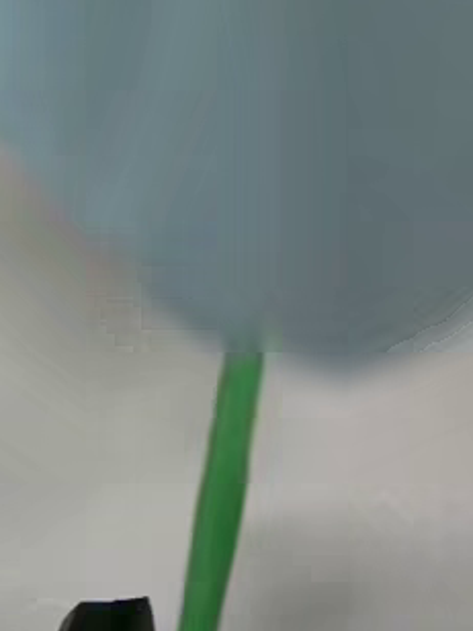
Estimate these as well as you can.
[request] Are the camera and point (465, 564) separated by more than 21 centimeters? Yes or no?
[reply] No
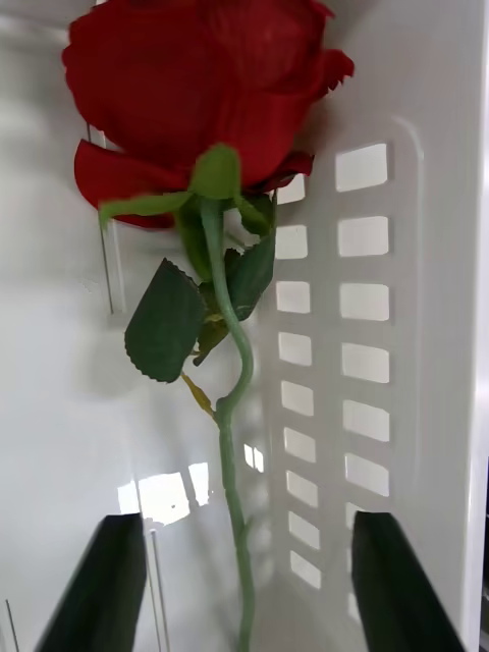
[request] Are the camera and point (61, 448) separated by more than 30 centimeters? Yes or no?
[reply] No
